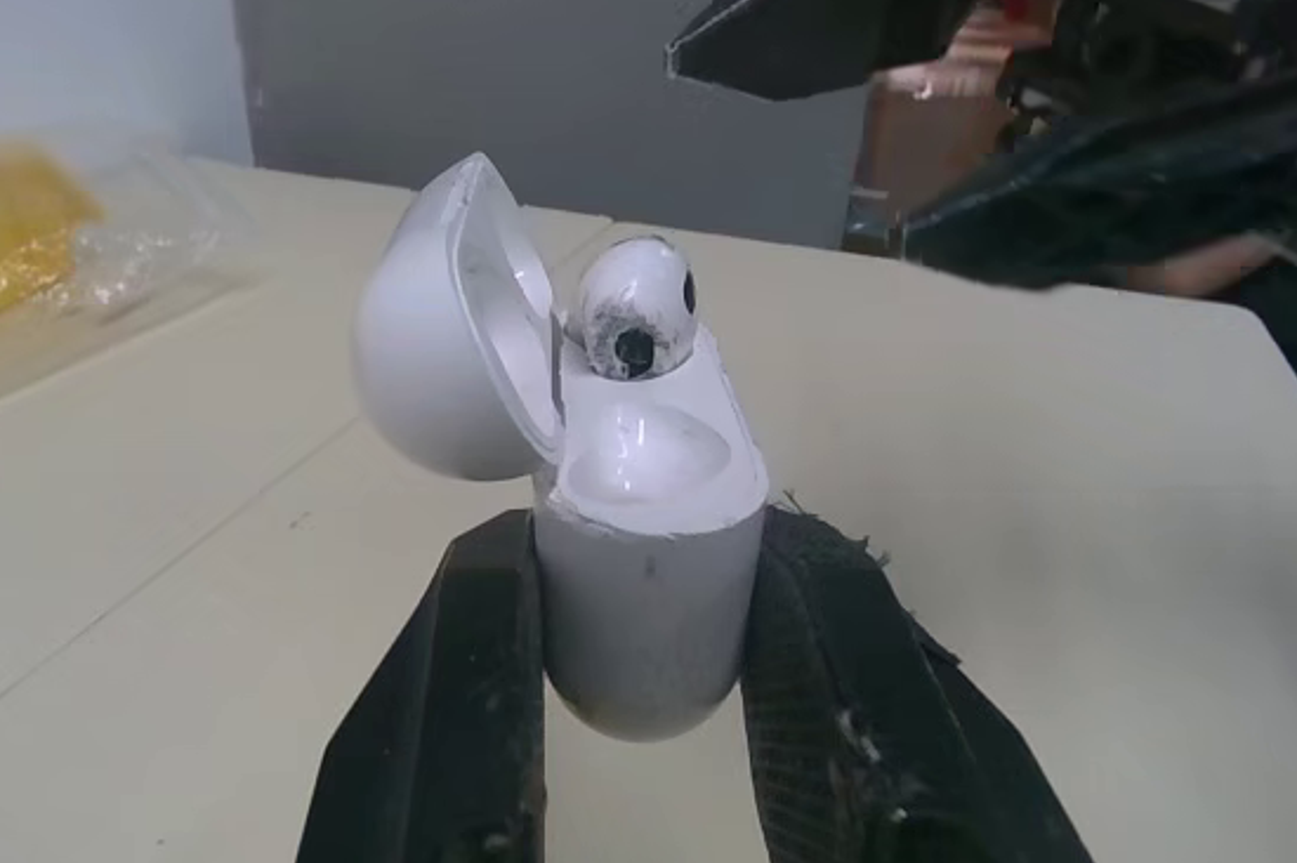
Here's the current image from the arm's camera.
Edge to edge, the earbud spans 1 centimeter.
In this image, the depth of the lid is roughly 7 centimeters.
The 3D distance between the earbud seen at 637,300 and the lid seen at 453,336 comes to 2 centimeters.
